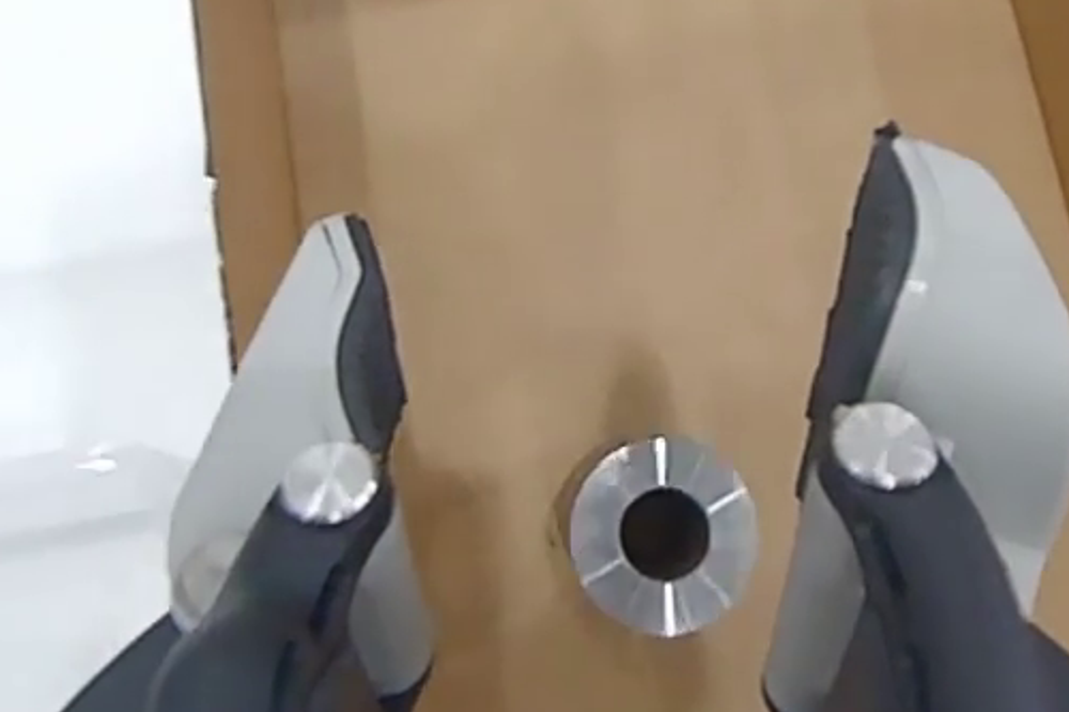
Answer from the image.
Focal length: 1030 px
the metal cylinder at x=657, y=524 distance from viewpoint: 23 cm
the metal cylinder at x=657, y=524 breadth: 4 cm
